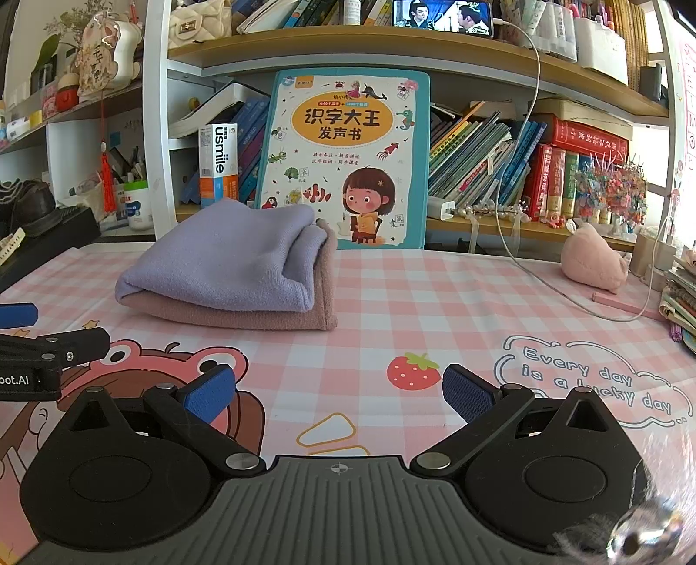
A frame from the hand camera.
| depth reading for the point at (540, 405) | 7 cm |
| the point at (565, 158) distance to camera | 49 cm |
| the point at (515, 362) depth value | 22 cm |
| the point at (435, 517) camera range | 4 cm |
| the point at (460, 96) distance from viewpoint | 52 cm |
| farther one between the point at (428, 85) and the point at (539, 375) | the point at (428, 85) |
